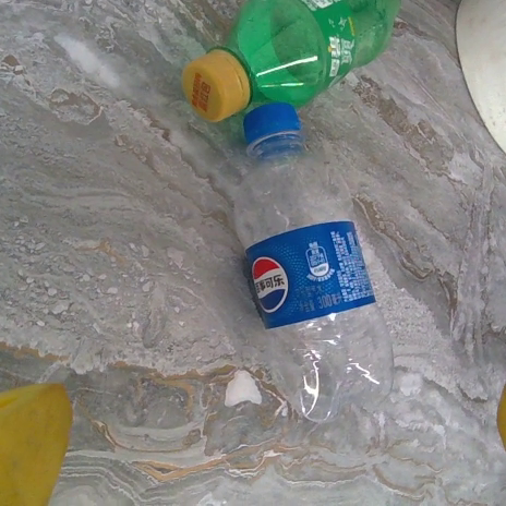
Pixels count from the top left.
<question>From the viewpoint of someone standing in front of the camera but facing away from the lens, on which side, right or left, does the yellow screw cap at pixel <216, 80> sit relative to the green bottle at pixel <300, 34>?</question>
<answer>left</answer>
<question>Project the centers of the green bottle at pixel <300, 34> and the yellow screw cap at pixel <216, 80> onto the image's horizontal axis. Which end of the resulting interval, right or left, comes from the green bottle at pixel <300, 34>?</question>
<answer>right</answer>
